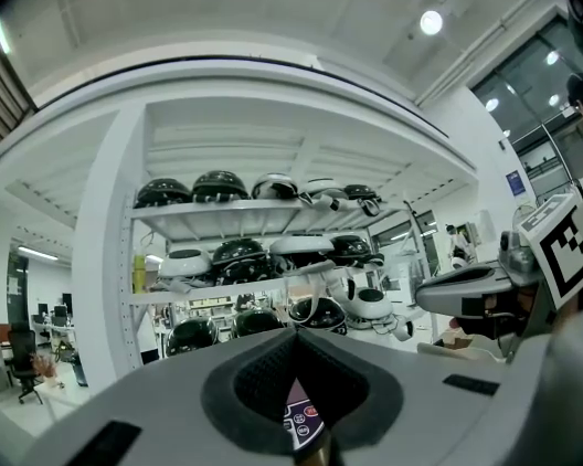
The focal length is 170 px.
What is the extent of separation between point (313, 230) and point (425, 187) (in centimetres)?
344.6

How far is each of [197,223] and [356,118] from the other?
1.50m

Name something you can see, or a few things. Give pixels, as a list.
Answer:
- rice cooker panel (303,420)

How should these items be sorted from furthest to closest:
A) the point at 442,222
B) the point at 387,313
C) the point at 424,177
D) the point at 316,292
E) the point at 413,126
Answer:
the point at 442,222 > the point at 424,177 > the point at 413,126 > the point at 387,313 > the point at 316,292

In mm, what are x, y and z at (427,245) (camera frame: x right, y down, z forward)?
(3715, 288, 3796)

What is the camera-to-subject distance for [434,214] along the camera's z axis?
11.458ft

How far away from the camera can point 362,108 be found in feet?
4.48

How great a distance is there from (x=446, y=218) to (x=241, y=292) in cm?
466.5

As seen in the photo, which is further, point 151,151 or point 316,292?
point 151,151

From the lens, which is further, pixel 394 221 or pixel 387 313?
pixel 394 221

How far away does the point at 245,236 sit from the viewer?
1.38 meters

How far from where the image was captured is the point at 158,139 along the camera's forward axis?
1295mm

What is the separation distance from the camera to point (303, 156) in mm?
1899

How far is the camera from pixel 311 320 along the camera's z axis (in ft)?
2.88

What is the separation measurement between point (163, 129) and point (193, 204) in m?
1.20

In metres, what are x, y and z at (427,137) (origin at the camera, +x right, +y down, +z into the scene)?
(1.847, -1.348, 1.755)

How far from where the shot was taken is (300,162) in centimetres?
199.4

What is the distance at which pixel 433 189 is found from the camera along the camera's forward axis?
332.3cm
